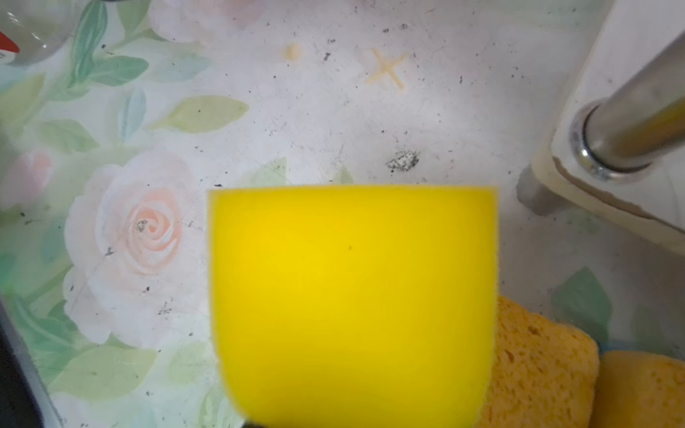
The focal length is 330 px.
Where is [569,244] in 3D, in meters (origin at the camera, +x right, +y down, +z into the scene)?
(0.124, 0.016, 0.172)

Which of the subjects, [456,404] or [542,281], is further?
[542,281]

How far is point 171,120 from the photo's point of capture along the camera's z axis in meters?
0.221

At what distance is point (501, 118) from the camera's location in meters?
0.192

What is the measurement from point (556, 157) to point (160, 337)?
0.715ft

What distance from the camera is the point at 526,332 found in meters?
0.139

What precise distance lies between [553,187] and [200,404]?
20.4 centimetres

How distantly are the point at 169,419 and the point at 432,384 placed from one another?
177 millimetres

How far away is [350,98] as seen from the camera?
20.7 cm

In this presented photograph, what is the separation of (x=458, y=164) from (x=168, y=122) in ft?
0.614

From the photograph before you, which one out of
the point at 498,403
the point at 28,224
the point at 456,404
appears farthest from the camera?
the point at 28,224

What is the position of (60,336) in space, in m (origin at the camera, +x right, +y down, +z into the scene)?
(-0.170, 0.069, 0.202)

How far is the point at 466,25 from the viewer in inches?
8.15

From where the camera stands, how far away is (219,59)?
0.742ft

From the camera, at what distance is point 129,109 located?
227 millimetres

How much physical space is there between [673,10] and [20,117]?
370 millimetres

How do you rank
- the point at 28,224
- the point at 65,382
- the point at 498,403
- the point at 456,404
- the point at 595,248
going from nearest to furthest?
the point at 456,404 → the point at 498,403 → the point at 595,248 → the point at 65,382 → the point at 28,224

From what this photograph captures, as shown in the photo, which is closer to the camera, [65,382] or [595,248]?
[595,248]

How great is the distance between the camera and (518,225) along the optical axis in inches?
7.00

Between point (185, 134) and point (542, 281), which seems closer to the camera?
point (542, 281)

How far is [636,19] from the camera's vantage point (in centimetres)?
12.5

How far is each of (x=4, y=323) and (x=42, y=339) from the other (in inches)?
1.11

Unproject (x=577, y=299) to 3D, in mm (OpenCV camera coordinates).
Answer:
(124, 43, 166)
